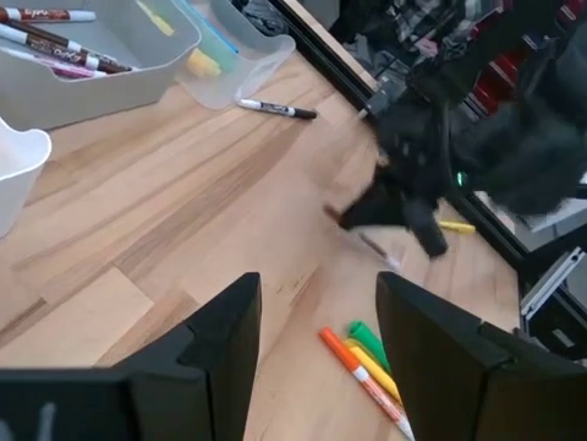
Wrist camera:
From the lens, the spot at pixel 357,420 is about 34.5 centimetres away.
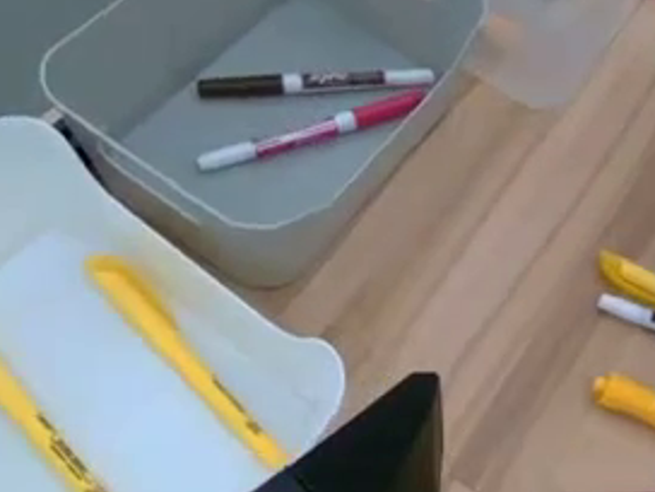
From the lens, the spot at pixel 415,283 is about 42.1 centimetres away.
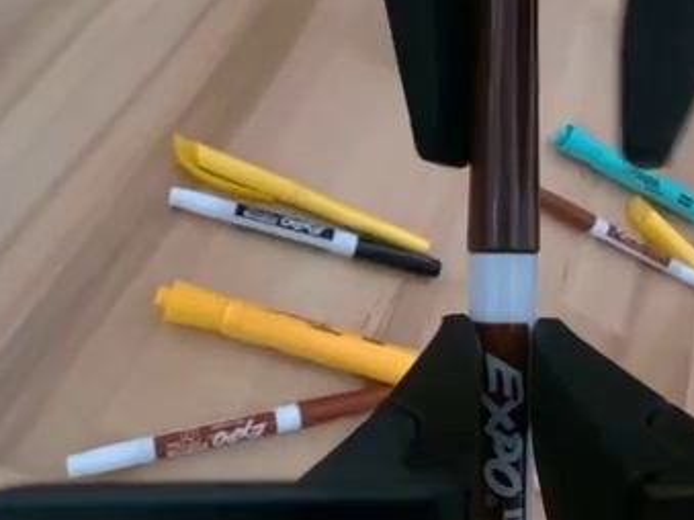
From the lens, the spot at pixel 692,449 is about 6.0 centimetres away.
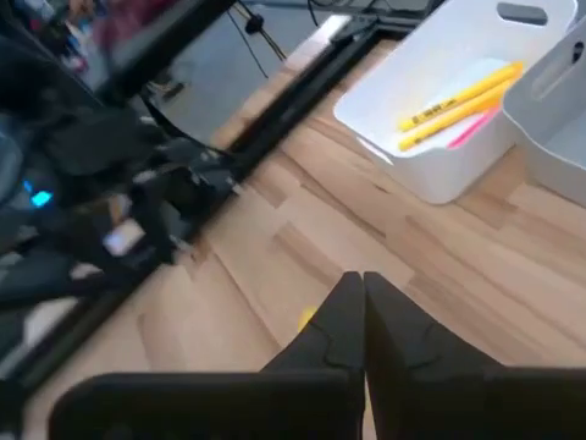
From the lens, the spot at pixel 393,249 is about 36.3 centimetres away.
